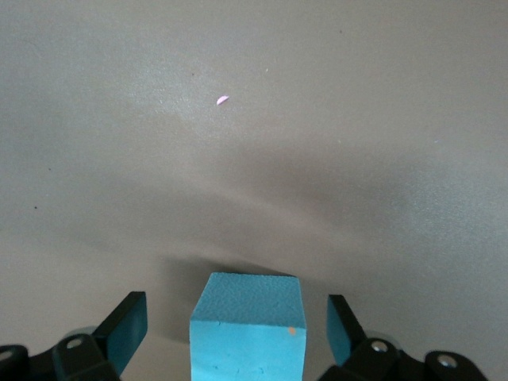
Do you know how far the fingertips are from the light blue block located at (248,319), in cm? A rough figure will do.
1
